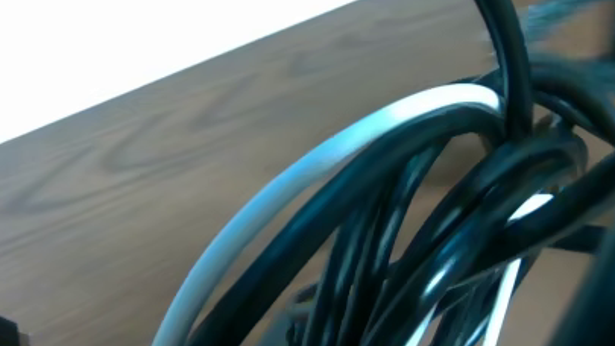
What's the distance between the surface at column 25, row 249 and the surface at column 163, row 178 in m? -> 0.133m.
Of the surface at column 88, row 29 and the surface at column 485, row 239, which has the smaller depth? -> The surface at column 485, row 239.
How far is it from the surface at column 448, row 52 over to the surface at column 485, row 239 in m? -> 0.598m.
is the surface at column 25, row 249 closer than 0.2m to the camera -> No.
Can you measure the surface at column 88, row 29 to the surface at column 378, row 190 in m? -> 0.525m.
